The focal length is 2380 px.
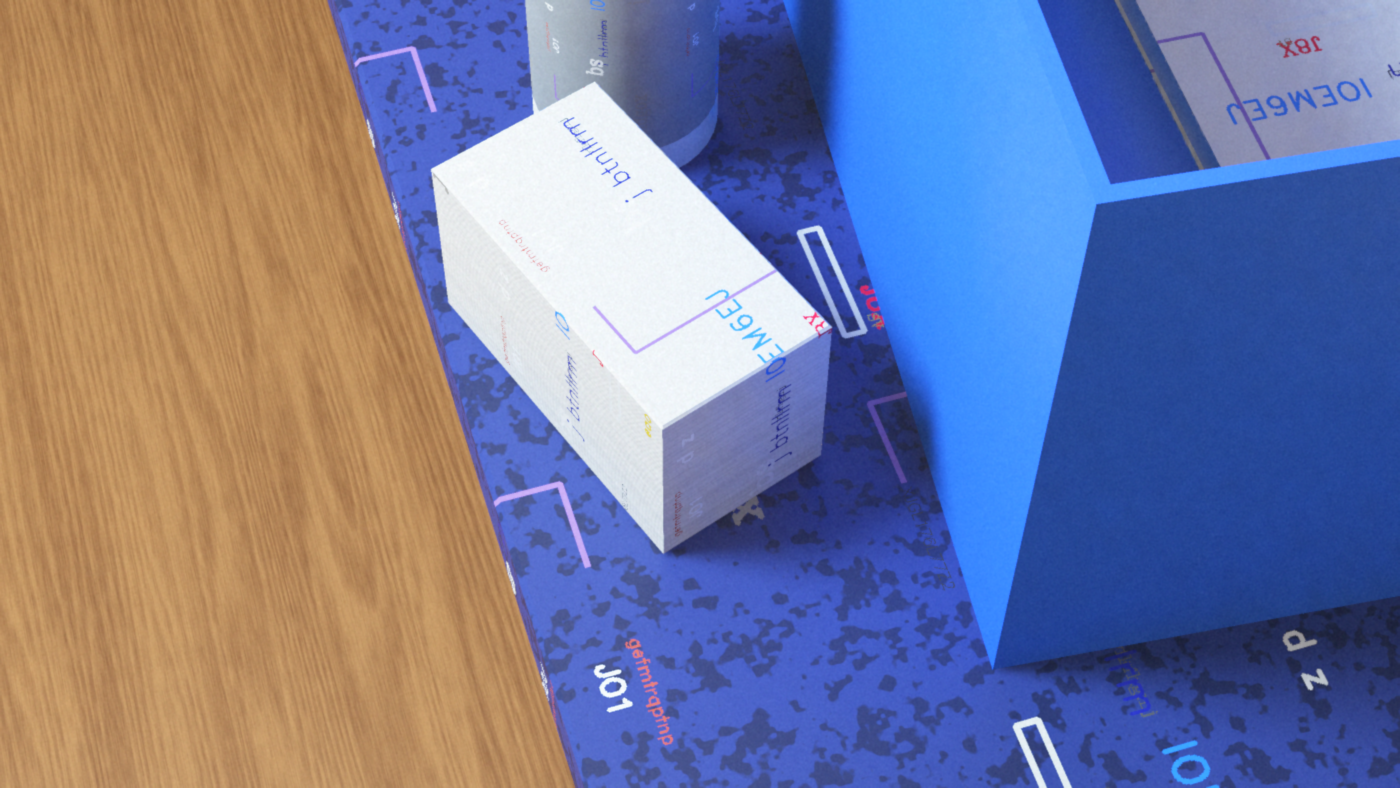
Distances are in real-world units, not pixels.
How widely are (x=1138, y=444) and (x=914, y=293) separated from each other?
131 mm

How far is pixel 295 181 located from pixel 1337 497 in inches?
58.33

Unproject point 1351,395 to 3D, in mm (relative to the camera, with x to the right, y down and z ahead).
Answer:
(174, 0, 635)

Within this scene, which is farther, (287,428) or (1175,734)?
(287,428)

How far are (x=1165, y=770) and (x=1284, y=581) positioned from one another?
0.222 feet

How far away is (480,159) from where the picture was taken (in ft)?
2.449

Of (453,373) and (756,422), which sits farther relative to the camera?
(453,373)

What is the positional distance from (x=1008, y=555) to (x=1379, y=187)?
168 mm

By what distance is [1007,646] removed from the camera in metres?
0.712

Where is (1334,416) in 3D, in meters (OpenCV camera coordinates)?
(0.171, 0.006, 0.642)

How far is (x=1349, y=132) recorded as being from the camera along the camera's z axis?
82.4cm

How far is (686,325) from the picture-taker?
71.0 centimetres

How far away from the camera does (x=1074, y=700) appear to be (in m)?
0.717

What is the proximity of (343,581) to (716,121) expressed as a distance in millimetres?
1035

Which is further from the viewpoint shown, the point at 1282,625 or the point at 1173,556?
the point at 1282,625

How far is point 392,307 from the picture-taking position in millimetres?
1969

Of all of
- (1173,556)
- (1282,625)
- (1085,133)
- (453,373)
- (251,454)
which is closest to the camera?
(1085,133)

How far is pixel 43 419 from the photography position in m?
1.902

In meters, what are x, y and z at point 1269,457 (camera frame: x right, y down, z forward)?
(0.156, 0.017, 0.653)

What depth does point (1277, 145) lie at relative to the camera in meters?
0.820

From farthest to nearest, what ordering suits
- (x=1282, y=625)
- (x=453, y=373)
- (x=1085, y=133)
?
(x=453, y=373), (x=1282, y=625), (x=1085, y=133)

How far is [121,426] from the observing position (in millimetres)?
1898

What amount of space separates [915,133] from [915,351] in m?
0.081
